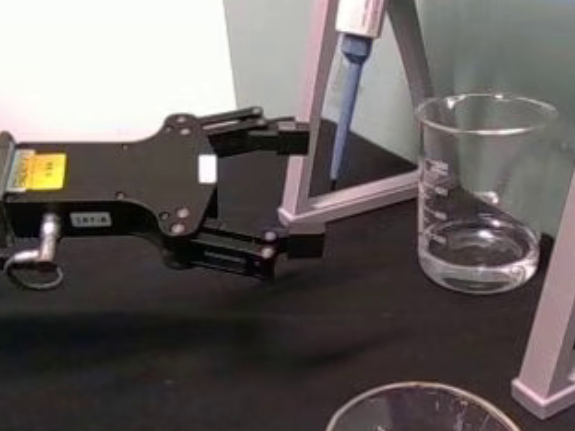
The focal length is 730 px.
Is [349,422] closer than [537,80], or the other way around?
[349,422]

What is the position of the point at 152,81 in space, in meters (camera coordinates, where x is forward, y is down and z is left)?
(1.067, -0.186, 0.186)

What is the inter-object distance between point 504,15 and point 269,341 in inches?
12.12

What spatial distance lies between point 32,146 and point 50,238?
0.179 feet

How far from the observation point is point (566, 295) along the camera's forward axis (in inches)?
13.49

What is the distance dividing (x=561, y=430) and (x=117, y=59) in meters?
0.841

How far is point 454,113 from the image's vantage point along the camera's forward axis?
51.0 cm

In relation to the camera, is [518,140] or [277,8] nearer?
[518,140]

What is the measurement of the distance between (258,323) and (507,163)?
0.613 ft

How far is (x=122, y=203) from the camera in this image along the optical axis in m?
0.355

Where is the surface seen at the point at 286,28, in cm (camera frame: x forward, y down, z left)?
(89.9, -22.5, -0.1)

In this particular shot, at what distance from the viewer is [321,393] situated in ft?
1.303

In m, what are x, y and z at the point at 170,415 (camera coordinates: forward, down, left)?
(0.394, 0.107, 0.062)

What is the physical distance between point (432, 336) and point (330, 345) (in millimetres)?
63

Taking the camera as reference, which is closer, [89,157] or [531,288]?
[89,157]

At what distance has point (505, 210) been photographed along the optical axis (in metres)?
0.463

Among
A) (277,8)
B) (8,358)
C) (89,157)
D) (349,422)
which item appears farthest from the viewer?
(277,8)

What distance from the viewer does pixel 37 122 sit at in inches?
40.81

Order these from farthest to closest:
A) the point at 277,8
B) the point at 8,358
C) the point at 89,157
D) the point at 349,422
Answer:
1. the point at 277,8
2. the point at 8,358
3. the point at 89,157
4. the point at 349,422

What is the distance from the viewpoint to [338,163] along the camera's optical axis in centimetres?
51.8

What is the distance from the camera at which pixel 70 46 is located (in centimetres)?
101.4

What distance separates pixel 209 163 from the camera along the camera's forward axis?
375mm

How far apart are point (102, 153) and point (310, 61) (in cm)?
21.9
